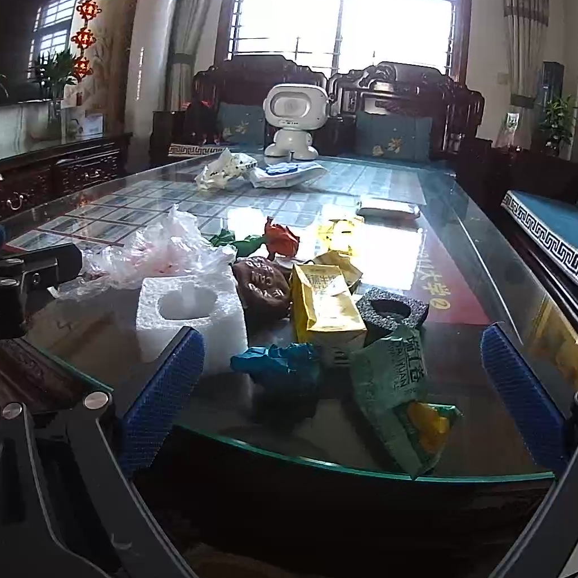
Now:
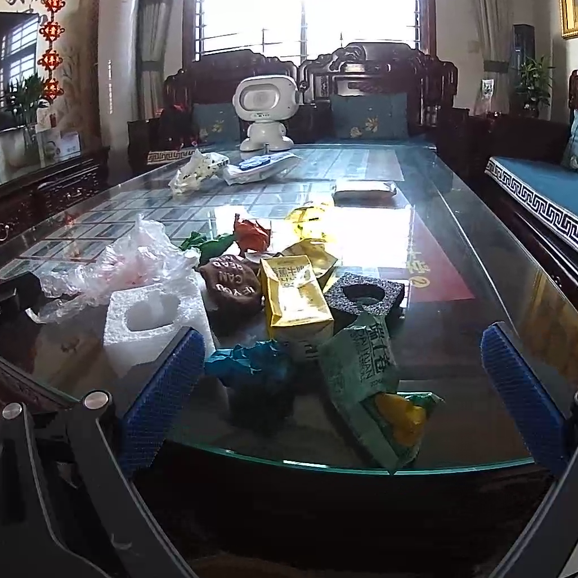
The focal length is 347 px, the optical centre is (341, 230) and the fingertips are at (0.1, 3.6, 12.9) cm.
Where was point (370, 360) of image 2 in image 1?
[405, 370]
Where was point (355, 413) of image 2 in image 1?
[385, 418]
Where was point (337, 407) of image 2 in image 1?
[365, 412]
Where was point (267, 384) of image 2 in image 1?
[300, 385]
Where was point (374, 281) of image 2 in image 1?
[400, 298]
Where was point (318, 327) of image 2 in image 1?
[351, 336]
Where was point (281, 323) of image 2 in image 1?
[316, 328]
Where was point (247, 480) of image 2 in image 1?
[267, 476]
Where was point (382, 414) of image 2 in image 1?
[412, 421]
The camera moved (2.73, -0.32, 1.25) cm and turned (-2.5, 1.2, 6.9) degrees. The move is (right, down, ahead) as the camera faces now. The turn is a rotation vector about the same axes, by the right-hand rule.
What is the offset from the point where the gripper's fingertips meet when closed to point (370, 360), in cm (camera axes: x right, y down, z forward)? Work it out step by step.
Same point in image 1: (405, 370)
Lens distortion: too large to triangulate
Depth: about 19.0 cm
Right of the camera: about 1.6 cm
Down from the camera: about 7.5 cm
Offset = (right, down, depth) - fingertips = (1.6, 7.5, 19.0) - (0.1, 3.6, 12.9) = (1.5, 3.9, 6.1) cm
Is that point where the fingertips would close? no
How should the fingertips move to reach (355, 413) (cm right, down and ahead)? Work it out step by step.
Same point in image 1: (385, 418)
Lens distortion: too large to triangulate
Depth: about 18.2 cm
Right of the camera: about 0.8 cm
Down from the camera: about 10.6 cm
Offset = (right, down, depth) - fingertips = (0.8, 10.6, 18.2) - (0.1, 3.6, 12.9) = (0.7, 7.0, 5.3) cm
Is that point where the fingertips would close? no
